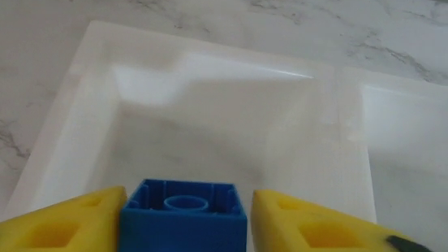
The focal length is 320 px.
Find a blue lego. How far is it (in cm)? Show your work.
Pixel: (183, 229)
Endpoints: (119, 226), (247, 226)
Span in the image = 247 − 119 = 128 px
True span ≈ 3.1 cm
Distance = focal length × true span / span in the image = 320 × 3.1 / 128 = 7.8 cm
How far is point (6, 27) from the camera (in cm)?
24.8
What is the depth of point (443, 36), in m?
0.27
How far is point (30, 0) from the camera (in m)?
0.26
